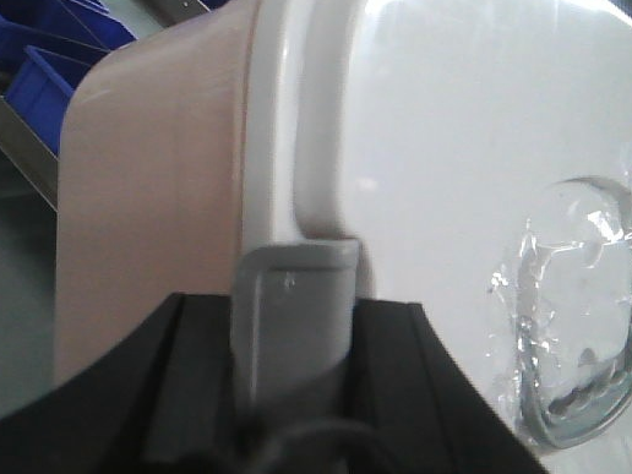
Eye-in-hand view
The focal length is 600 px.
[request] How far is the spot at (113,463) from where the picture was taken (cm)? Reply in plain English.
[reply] The z-distance from the camera to the spot at (113,463) is 6.6 centimetres.
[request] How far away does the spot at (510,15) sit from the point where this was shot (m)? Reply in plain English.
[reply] The spot at (510,15) sits 0.153 metres from the camera.
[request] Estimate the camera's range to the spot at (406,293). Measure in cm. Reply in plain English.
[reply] Seen from the camera, the spot at (406,293) lies at a depth of 13.9 centimetres.
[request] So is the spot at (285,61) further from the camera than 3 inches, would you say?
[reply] yes
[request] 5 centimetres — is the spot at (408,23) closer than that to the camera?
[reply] no
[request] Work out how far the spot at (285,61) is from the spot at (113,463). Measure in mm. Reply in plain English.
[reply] Measured point to point, the spot at (285,61) and the spot at (113,463) are 78 millimetres apart.
